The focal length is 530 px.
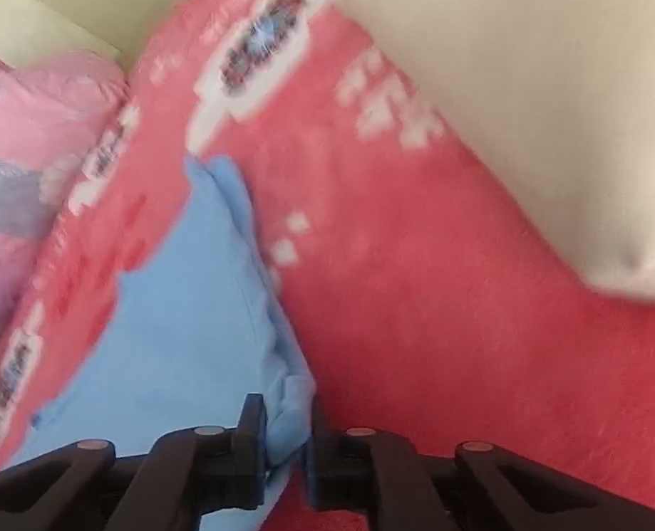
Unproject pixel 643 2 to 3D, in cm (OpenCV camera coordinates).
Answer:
(6.7, -5.5, 8.7)

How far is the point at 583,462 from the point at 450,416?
0.144ft

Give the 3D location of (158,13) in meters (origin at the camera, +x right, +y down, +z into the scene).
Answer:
(-0.653, -1.024, 1.887)

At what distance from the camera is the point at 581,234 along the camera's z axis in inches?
4.17

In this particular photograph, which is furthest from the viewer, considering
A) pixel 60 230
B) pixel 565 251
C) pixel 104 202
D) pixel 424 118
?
pixel 60 230

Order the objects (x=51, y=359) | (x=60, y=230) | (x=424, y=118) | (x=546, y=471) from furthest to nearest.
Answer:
(x=60, y=230) > (x=51, y=359) > (x=424, y=118) > (x=546, y=471)

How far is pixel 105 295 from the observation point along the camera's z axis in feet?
1.530

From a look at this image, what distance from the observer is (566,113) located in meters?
0.105

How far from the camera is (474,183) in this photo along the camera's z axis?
181 mm

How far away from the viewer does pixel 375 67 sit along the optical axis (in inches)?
11.02

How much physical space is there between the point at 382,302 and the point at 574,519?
0.424 feet

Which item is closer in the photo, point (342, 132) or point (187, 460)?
point (187, 460)

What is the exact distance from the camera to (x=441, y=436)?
0.469 feet

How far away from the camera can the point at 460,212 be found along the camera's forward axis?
0.589ft

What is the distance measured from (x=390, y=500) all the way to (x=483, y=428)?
2.77 inches

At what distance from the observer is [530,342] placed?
136 mm

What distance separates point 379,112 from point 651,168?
178 millimetres

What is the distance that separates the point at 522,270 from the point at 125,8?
2.173 meters

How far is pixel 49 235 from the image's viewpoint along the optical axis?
915mm

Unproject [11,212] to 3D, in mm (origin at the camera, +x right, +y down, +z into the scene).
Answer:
(-580, -105, 856)

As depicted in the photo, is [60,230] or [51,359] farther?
[60,230]

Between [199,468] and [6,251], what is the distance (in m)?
0.972

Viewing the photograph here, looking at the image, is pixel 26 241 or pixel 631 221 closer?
pixel 631 221
